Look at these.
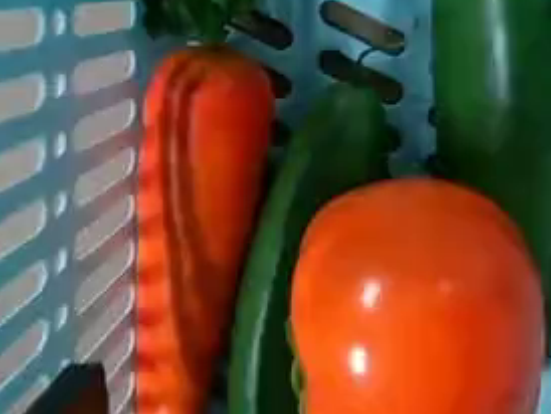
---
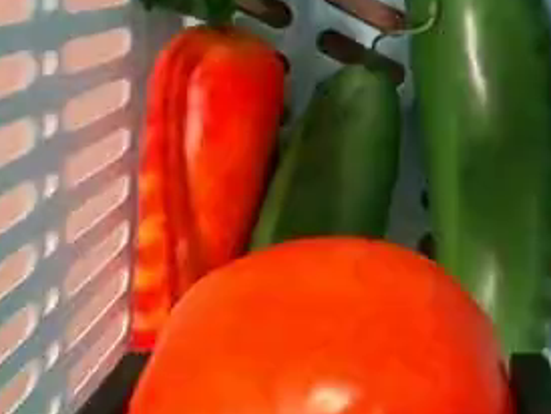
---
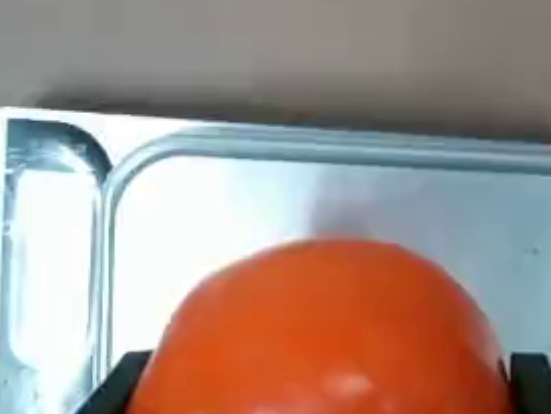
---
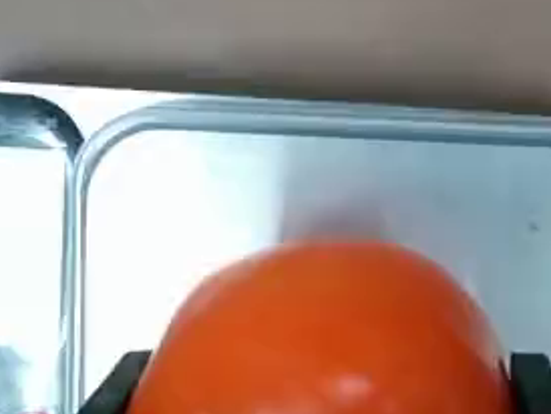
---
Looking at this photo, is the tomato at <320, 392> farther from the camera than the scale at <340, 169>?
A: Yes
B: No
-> B
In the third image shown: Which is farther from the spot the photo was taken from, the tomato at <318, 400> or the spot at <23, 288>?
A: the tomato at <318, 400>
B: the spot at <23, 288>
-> B
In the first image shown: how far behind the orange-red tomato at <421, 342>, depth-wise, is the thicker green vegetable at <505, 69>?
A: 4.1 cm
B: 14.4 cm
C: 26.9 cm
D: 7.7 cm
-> A
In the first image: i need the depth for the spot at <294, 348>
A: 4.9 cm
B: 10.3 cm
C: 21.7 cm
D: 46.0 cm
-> C
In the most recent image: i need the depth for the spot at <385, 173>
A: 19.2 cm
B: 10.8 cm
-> A
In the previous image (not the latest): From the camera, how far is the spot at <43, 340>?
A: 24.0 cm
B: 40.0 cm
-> A
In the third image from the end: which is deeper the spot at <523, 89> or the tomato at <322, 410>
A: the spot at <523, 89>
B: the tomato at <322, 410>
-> A
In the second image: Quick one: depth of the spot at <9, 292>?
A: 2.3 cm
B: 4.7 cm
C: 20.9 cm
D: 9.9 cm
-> C
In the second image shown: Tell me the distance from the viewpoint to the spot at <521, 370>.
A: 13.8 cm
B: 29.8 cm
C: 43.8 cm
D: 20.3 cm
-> A
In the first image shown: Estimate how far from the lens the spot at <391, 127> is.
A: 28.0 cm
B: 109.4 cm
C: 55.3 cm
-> A
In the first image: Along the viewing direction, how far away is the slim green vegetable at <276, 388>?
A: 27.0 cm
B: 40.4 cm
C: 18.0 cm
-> A
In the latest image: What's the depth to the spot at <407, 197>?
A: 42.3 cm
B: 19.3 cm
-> B
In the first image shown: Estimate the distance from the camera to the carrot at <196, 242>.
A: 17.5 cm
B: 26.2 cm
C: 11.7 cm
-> B
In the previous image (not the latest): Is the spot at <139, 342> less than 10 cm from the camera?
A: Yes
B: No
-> B
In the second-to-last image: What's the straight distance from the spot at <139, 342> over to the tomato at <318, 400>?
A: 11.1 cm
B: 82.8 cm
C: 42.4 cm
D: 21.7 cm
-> A
